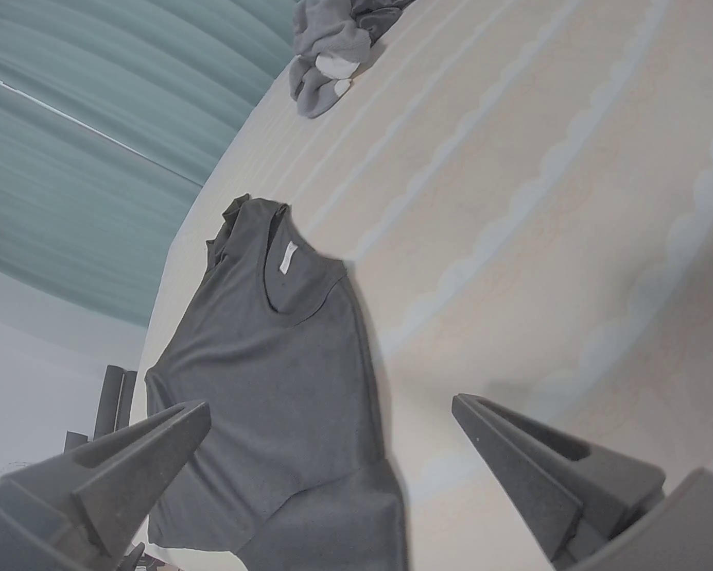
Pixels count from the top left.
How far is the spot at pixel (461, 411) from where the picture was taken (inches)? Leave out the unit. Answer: 3.5
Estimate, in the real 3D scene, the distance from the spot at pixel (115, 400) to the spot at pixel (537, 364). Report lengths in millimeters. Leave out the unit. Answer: 2677
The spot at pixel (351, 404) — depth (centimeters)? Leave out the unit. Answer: 16.1
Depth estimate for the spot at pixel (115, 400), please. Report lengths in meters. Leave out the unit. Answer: 1.572
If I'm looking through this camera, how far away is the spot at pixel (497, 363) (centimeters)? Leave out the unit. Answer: 11.7
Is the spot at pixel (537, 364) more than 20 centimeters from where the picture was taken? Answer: Nope
